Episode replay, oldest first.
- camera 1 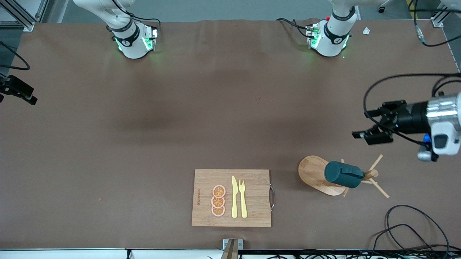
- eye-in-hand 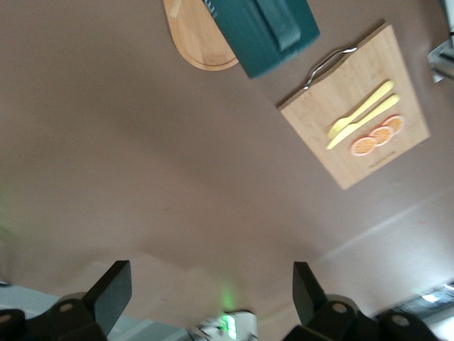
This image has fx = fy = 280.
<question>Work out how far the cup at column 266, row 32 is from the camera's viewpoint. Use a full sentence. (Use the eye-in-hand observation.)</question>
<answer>The distance between the lens and the cup at column 266, row 32 is 22.1 cm.</answer>
